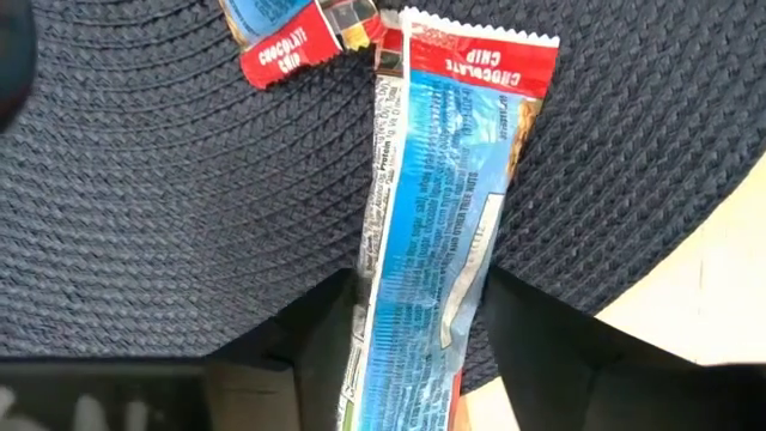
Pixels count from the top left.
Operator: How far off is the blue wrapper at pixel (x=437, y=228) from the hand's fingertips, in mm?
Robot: approximately 26 mm
